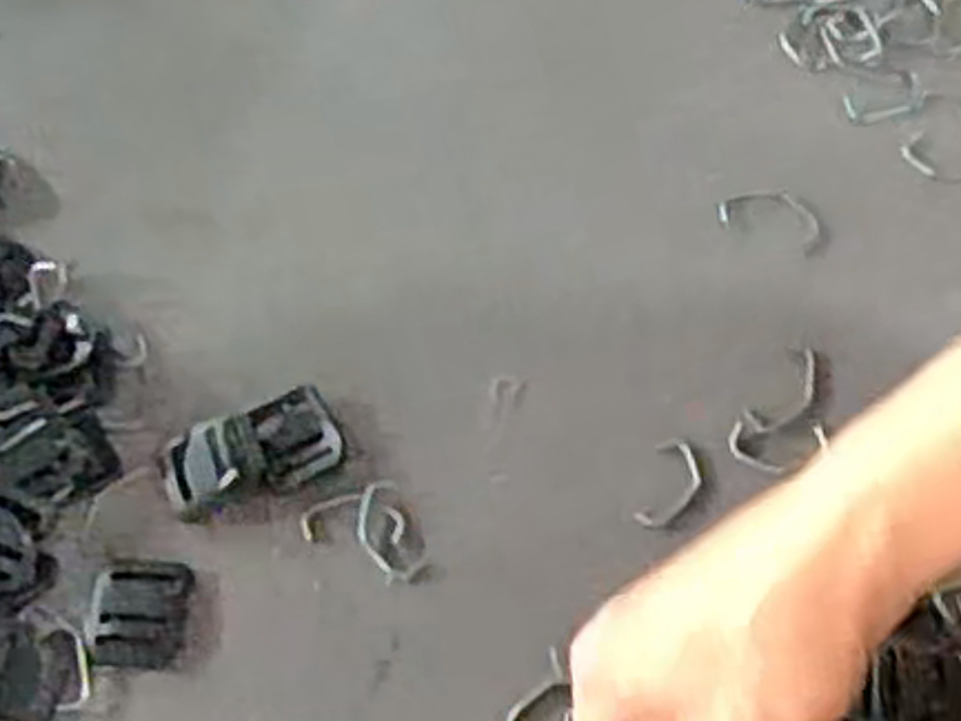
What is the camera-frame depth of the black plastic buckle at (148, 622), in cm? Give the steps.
Opposite edges: (141, 559), (141, 671)
True size across the line of sight ≈ 3.6 cm
Size in the image = 671 − 559 = 112 px
Focal length ≈ 1460 px
Depth = focal length × true size ÷ size in the image = 1460 × 3.6 ÷ 112 = 46.9 cm
